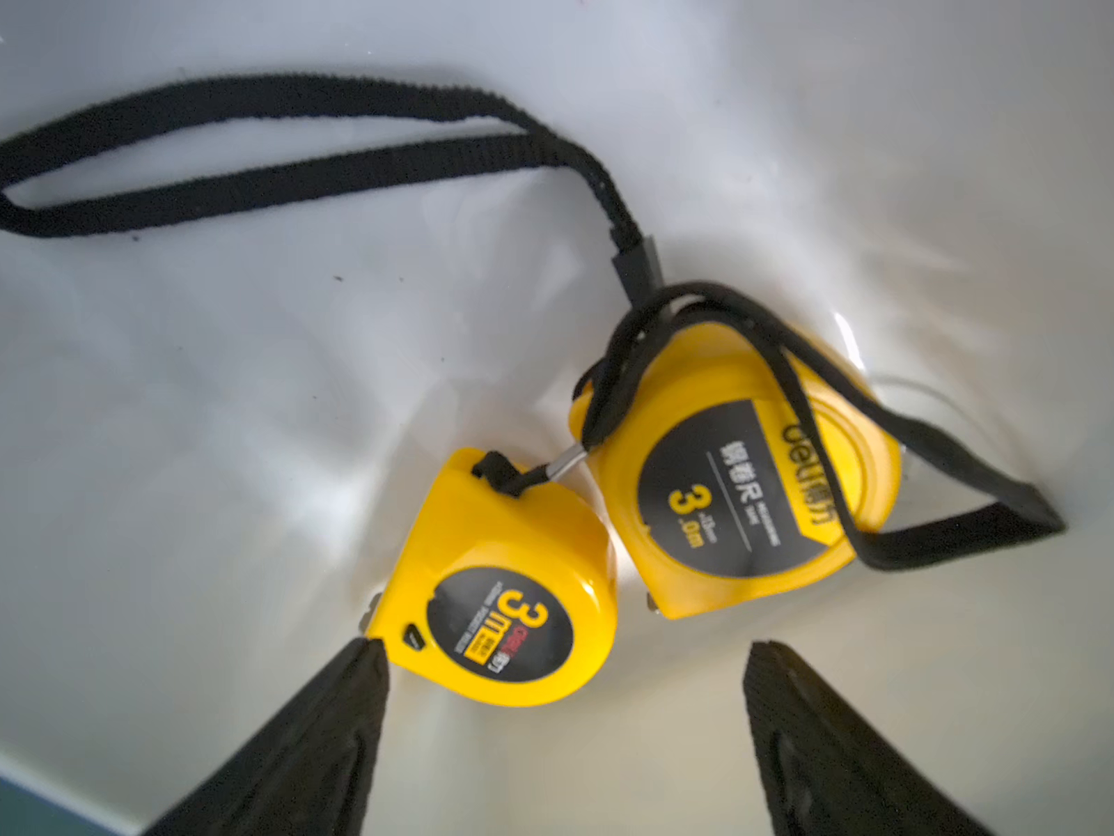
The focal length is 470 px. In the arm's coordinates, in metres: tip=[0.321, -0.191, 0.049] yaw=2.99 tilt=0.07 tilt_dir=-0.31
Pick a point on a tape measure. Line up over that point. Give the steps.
Tape measure: at (739, 439)
Where the gripper would land: (572, 622)
Offset right in the picture ≈ 0.030 m
Offset up in the picture ≈ 0.045 m
Picture right, in the arm's axes = (cos(yaw), sin(yaw)) = (cos(2.99), sin(2.99)) = (-0.989, 0.151)
Picture up, in the arm's axes = (-sin(yaw), cos(yaw)) = (-0.151, -0.989)
Move = offset right × picture right + offset up × picture up = 0.030 × (-0.989, 0.151) + 0.045 × (-0.151, -0.989) = (-0.036, -0.040) m
Target = tip + move = (0.321, -0.191) + (-0.036, -0.040) = (0.285, -0.231) m
Distance to move = √((-0.036)² + (-0.040)²) = 0.054 m
Lined up already (within 0.02 m)? 0.054 ≥ 0.02, so no
